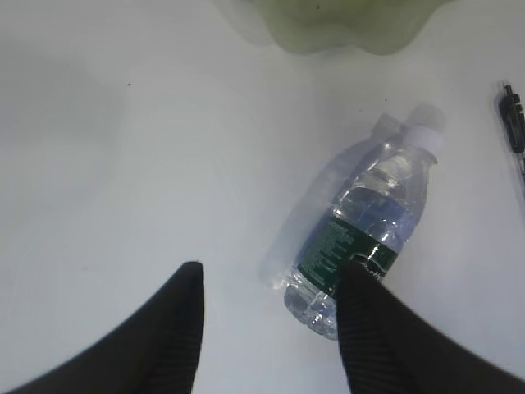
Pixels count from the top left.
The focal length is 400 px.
The side-to-side move that centers the gripper on the bottle near (x=372, y=217) is 78 millimeters right.
Counting only the direction the gripper points, the bottle near (x=372, y=217) is ahead of the jaw tips by 170 millimeters.
